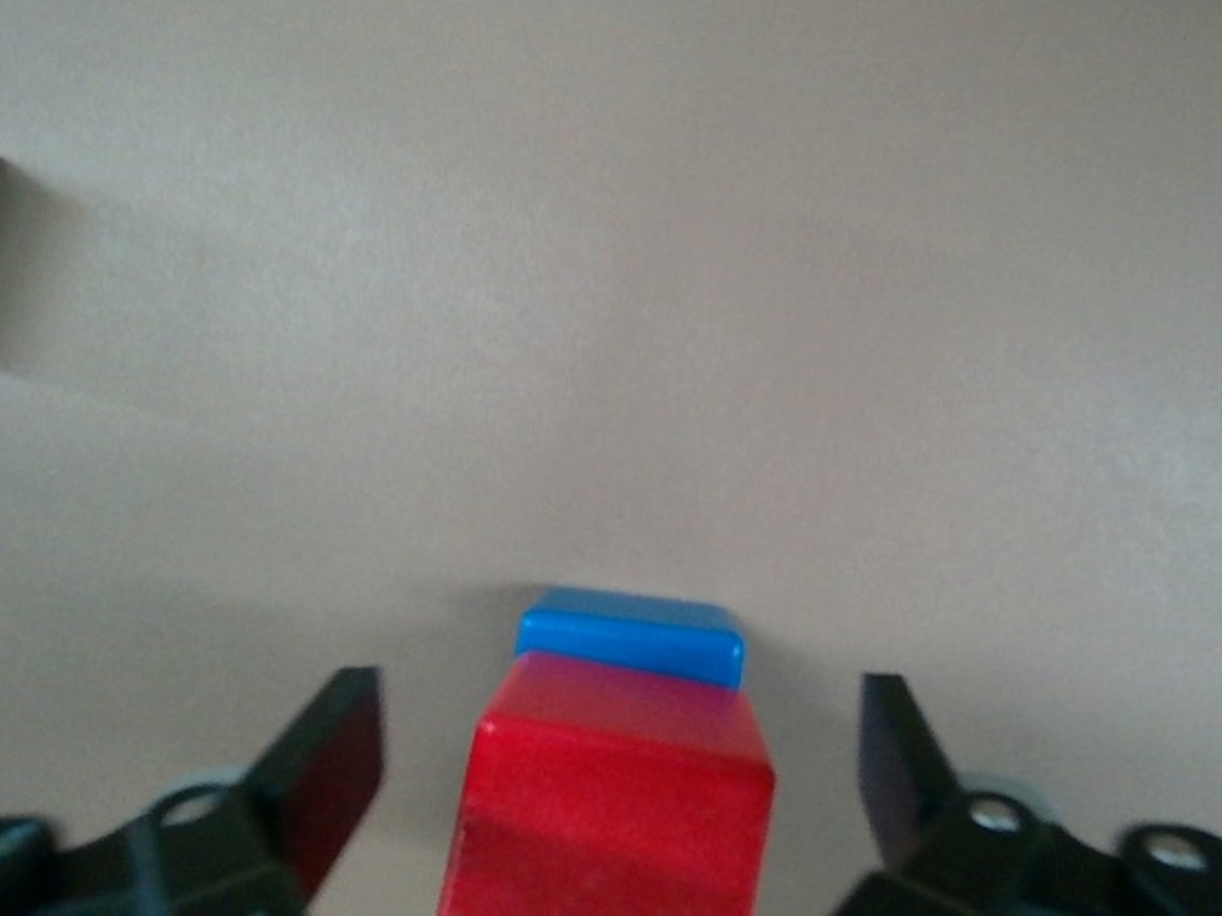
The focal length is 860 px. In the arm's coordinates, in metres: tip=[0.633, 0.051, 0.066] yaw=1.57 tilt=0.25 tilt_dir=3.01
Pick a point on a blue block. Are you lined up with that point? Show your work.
Blue block: at (668, 637)
Going straight down, the gripper lands at: (629, 699)
Gap right in the picture ≈ 0.008 m
Gap up in the picture ≈ 0.007 m
Picture right, in the arm's axes = (cos(yaw), sin(yaw)) = (cos(1.57), sin(1.57)) = (0.001, 1.000)
Picture up, in the arm's axes = (-sin(yaw), cos(yaw)) = (-1.000, 0.001)
Move = gap right × picture right + gap up × picture up = 0.008 × (0.001, 1.000) + 0.007 × (-1.000, 0.001) = (-0.007, 0.008) m
Goal = tip + move = (0.633, 0.051) + (-0.007, 0.008) = (0.626, 0.059) m
Distance to move = √((-0.007)² + 0.008²) = 0.011 m
Lined up (within 0.02 m)? 0.011 < 0.02, so yes
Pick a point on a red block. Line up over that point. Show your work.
Red block: at (619, 784)
Going straight down, the gripper lands at: (629, 699)
Gap right in the picture ≈ -0.001 m
Gap up in the picture ≈ -0.007 m
Picture right, in the arm's axes = (cos(yaw), sin(yaw)) = (cos(1.57), sin(1.57)) = (0.001, 1.000)
Picture up, in the arm's axes = (-sin(yaw), cos(yaw)) = (-1.000, 0.001)
Move = gap right × picture right + gap up × picture up = -0.001 × (0.001, 1.000) + (-0.007) × (-1.000, 0.001) = (0.007, -0.001) m
Goal = tip + move = (0.633, 0.051) + (0.007, -0.001) = (0.640, 0.050) m
Distance to move = √(0.007² + (-0.001)²) = 0.007 m
Lined up before moving (within 0.02 m)? 0.007 < 0.02, so yes
